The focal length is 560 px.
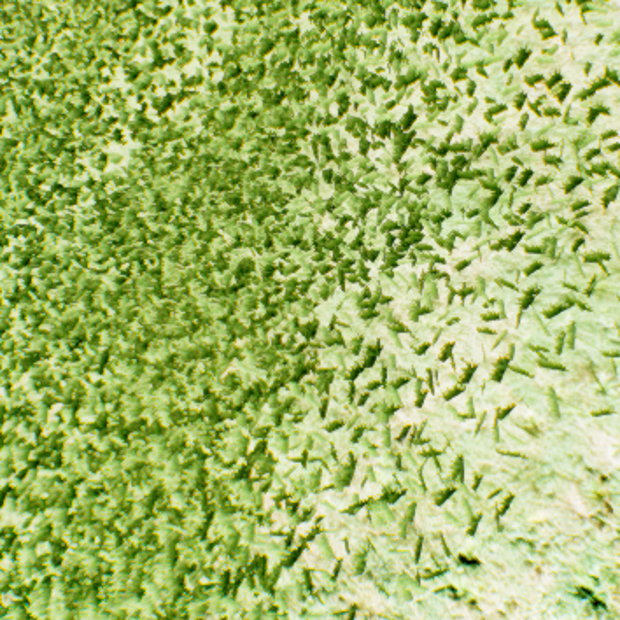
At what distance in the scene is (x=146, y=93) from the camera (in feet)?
15.9

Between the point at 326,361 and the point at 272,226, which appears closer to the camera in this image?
the point at 326,361

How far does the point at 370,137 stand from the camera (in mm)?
3222

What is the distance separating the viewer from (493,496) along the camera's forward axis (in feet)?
7.46

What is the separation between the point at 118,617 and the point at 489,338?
2.35 metres

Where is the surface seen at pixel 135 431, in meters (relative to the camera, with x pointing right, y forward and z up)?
(-0.99, 3.64, -0.68)

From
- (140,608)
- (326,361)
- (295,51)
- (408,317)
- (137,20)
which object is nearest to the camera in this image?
(408,317)

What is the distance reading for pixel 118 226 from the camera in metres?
4.49

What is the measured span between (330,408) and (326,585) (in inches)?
28.7

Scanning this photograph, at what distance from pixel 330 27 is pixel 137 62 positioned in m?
2.39

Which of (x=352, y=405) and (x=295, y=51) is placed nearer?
(x=352, y=405)

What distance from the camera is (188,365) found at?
348 centimetres

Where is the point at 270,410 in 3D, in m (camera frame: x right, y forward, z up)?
(-0.18, 3.10, -0.50)

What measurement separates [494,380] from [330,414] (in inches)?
34.2

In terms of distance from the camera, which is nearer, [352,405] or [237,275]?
[352,405]

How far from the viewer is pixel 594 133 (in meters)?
2.31

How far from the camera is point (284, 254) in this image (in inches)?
131

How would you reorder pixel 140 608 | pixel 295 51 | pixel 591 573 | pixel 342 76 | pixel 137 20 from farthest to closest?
1. pixel 137 20
2. pixel 295 51
3. pixel 342 76
4. pixel 140 608
5. pixel 591 573

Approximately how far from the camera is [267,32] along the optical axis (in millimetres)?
4170

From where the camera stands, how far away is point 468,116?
2807 millimetres

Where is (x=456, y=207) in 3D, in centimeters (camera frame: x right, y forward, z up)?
(75, 273, 53)

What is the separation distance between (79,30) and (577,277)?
6.21m

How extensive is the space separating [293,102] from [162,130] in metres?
1.39
